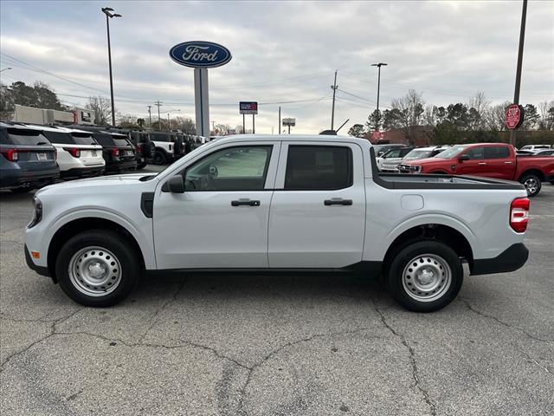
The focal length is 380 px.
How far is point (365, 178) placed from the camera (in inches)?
147

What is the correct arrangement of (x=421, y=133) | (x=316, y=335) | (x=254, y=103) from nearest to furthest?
(x=316, y=335) → (x=254, y=103) → (x=421, y=133)

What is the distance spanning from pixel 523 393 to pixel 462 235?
1510 millimetres

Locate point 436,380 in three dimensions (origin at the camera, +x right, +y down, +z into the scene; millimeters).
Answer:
(1162, 1256, 2770)

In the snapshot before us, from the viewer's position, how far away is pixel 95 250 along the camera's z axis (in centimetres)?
380

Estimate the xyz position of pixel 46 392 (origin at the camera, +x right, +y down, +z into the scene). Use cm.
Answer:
(-157, 125, 259)

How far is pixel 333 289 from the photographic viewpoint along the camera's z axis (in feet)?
14.6

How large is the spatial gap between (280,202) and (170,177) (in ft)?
3.62

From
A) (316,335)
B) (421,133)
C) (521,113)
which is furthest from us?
(421,133)

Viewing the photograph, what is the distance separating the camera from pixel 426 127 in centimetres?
6059

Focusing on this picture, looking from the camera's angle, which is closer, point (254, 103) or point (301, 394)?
point (301, 394)

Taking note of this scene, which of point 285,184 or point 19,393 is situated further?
point 285,184

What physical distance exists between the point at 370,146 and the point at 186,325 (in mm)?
2472

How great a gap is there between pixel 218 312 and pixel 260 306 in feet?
1.46

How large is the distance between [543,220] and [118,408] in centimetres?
978

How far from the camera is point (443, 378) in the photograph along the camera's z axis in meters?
2.80

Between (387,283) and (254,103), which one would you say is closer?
(387,283)

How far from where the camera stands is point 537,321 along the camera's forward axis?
12.2 ft

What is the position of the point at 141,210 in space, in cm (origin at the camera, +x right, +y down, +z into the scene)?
(-131, 2, 367)

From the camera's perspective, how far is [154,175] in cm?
396

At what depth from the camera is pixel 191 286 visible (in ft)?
14.7

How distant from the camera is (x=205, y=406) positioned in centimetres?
246

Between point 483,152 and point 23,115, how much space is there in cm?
4245
